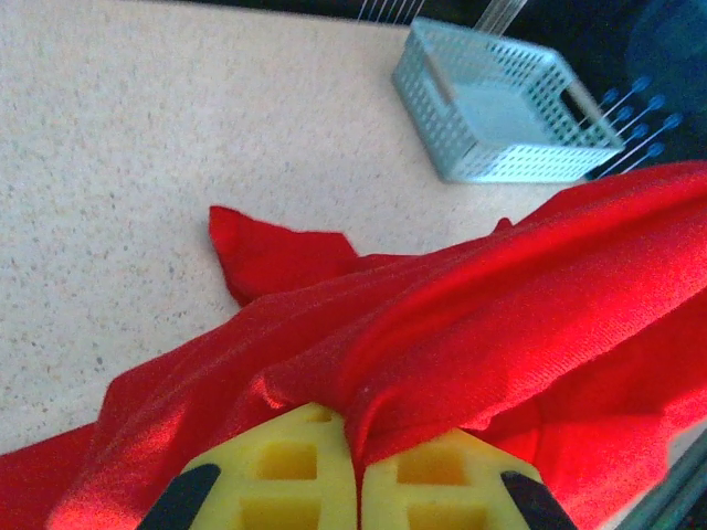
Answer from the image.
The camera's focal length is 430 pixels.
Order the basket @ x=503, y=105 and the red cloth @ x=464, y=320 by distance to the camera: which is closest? the red cloth
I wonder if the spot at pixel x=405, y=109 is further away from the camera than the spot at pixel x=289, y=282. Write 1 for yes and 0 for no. 1
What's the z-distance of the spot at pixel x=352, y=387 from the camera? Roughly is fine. approx. 8 cm
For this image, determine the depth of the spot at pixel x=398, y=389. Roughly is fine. approx. 7 cm
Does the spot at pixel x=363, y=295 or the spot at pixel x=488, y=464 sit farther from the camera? the spot at pixel x=363, y=295
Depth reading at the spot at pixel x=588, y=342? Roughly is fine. approx. 7 cm
